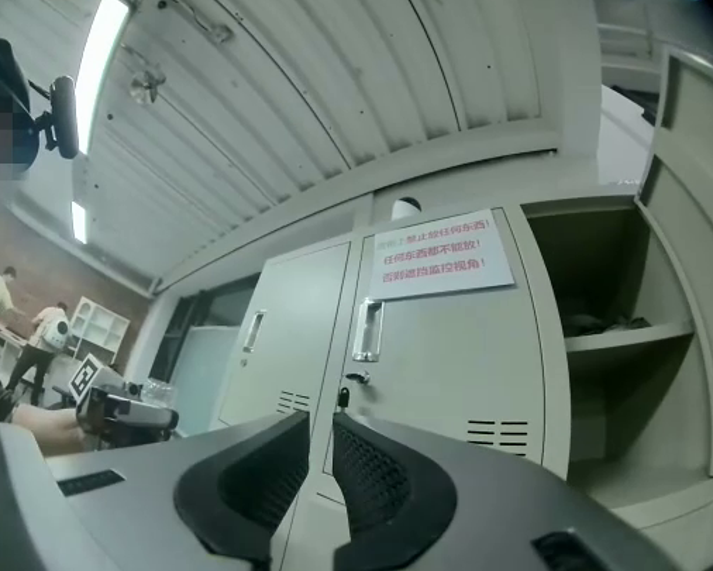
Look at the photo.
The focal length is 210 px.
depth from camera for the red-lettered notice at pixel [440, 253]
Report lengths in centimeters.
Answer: 34.2 centimeters
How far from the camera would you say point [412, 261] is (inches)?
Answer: 14.1 inches
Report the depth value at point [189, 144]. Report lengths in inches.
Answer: 47.2 inches
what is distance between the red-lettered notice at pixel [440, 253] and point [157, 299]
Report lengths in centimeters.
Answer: 486.7 centimeters
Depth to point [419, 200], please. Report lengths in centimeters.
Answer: 114.8 centimeters
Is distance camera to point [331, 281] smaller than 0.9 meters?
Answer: yes
